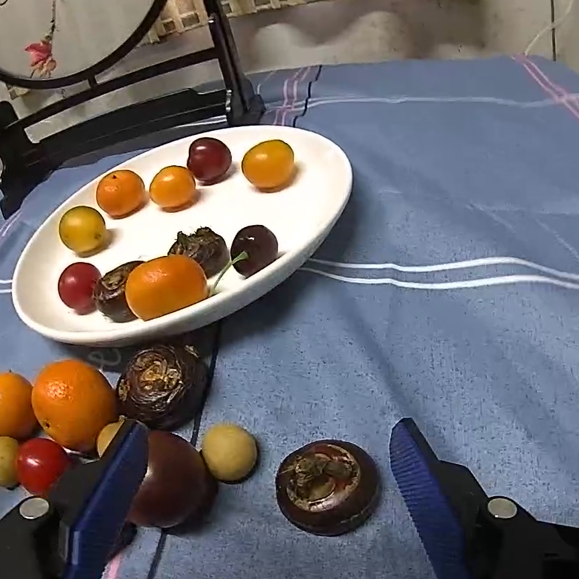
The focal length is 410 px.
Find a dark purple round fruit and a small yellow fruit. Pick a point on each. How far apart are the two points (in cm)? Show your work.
Dark purple round fruit: pixel (170, 479), depth ≈ 13.5 cm
Small yellow fruit: pixel (228, 452), depth ≈ 15.4 cm
Offset across the image ≈ 1.9 cm
Depth offset = 15.4 − 13.5 = 1.9 cm
Total distance = √(offset across the image² + depth offset²) = √(1.9² + 1.9²) = 2.7 cm
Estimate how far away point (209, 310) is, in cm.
18.9
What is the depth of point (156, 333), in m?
0.190
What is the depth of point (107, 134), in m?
0.454
